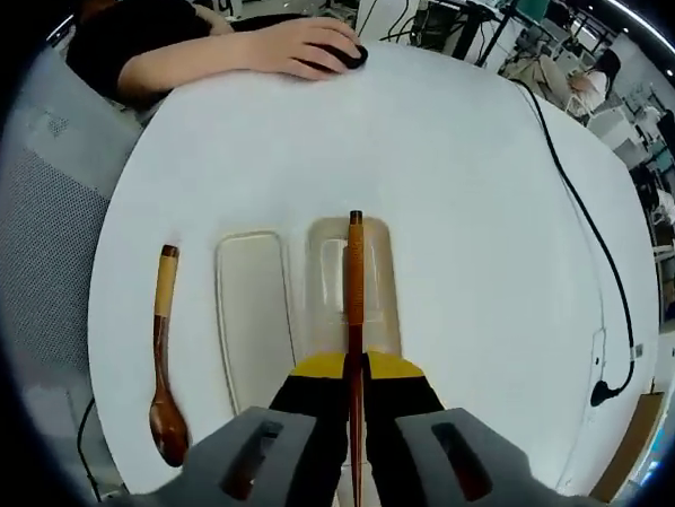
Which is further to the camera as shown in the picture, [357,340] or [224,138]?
[224,138]

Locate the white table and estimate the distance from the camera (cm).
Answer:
[475, 174], 18.9 cm

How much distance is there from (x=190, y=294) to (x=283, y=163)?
0.126 metres

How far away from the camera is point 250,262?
0.158 meters

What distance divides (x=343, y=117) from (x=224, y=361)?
0.744 ft

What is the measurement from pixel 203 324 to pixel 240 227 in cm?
7.6

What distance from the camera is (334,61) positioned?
202 millimetres

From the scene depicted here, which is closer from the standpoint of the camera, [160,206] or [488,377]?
[488,377]

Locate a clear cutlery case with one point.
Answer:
(256, 322)

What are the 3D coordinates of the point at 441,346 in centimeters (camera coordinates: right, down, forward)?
(7.2, 6.5, 14.6)

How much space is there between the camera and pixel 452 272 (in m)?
0.161

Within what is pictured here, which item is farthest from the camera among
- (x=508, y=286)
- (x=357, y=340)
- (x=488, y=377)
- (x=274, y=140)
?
(x=274, y=140)

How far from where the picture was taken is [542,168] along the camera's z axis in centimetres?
20.2

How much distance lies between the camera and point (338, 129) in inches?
7.67

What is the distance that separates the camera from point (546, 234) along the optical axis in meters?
0.176

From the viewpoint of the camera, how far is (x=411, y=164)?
0.613 ft

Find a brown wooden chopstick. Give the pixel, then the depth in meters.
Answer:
(354,279), 0.124 meters

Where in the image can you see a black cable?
(605, 251)

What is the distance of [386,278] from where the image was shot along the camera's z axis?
154mm

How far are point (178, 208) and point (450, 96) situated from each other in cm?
32.1

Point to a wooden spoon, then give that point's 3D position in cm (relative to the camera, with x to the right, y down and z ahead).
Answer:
(161, 361), at (-13.2, 8.1, 12.8)

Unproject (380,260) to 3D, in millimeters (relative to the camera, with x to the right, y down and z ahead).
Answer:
(29, 5, 158)
